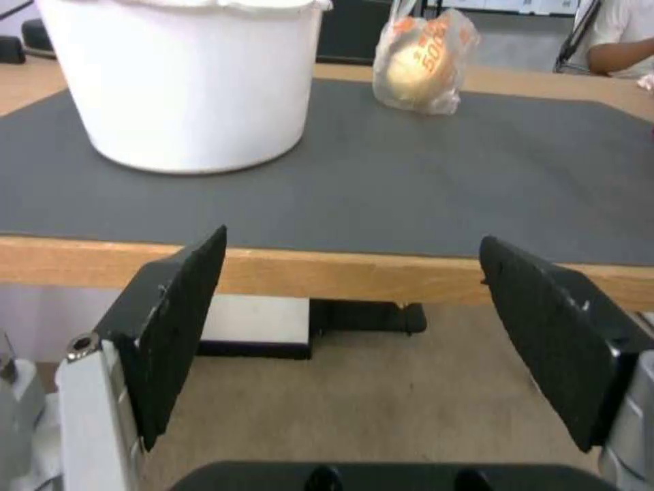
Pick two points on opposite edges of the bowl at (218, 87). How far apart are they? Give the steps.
Actual span ≈ 19.0 cm
Edge pixels: (68, 87), (310, 87)
Span in pixels = 310 − 68 = 242 px
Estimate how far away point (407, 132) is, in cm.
38.2
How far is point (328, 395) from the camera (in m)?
1.08
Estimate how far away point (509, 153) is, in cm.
36.5
